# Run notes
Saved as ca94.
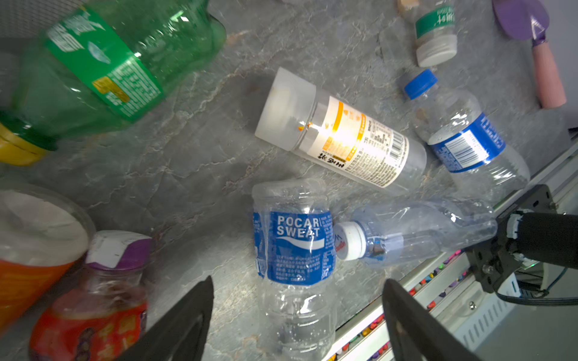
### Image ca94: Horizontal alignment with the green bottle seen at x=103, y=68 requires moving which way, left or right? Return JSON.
{"answer": "left"}

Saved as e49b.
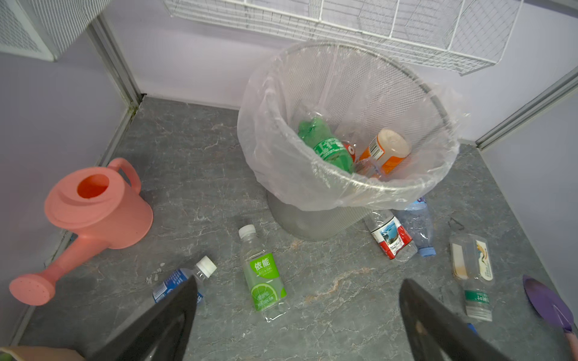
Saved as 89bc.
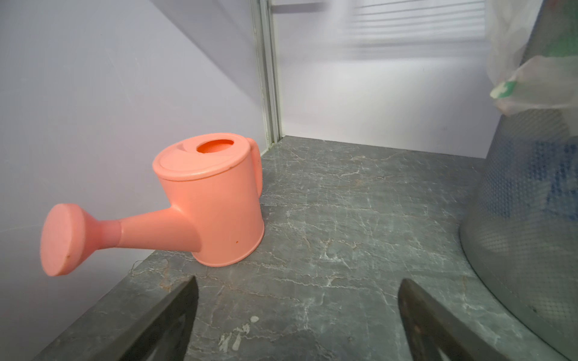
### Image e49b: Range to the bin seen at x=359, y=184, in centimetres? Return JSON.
{"answer_cm": 20.6}

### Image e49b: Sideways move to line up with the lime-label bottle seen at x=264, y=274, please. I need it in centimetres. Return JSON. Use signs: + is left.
{"left_cm": 4.7}

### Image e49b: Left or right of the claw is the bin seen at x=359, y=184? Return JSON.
{"answer": "right"}

